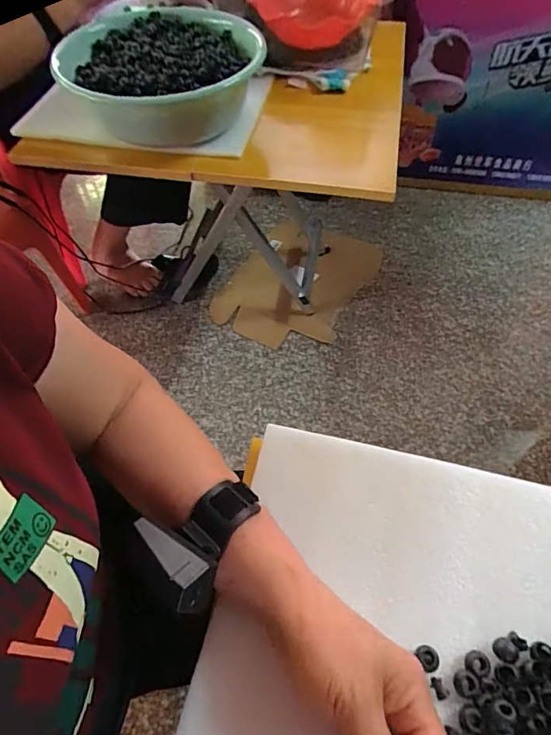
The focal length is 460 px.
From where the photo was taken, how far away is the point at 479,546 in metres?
0.35

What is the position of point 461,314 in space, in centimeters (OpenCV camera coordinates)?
(46.2, -13.3, 113.8)

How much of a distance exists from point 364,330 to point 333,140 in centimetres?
44.7

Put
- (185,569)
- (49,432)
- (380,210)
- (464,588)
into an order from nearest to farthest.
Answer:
(49,432) → (185,569) → (464,588) → (380,210)

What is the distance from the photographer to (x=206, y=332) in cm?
112.9

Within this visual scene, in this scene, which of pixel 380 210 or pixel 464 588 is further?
pixel 380 210

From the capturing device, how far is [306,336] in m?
1.11

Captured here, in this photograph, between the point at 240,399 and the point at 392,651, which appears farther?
the point at 240,399

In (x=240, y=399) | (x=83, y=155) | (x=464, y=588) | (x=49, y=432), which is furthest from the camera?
(x=240, y=399)

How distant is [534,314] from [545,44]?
0.62 m

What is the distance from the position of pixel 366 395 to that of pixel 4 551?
87.2 cm

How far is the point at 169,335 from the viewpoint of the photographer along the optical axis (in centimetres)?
112.8

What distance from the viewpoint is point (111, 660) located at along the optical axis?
13.97 inches

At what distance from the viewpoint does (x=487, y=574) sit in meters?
0.34

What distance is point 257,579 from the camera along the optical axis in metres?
0.30

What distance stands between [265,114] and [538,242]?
2.897 ft

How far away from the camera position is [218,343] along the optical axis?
1.11m

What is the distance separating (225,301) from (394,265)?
18.59 inches

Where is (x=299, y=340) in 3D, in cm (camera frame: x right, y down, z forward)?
(5.8, -6.6, 110.6)

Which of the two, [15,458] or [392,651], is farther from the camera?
[392,651]

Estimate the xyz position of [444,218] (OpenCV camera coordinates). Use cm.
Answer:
(49.2, -43.3, 132.3)

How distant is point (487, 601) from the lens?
13.03 inches

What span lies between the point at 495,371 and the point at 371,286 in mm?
363
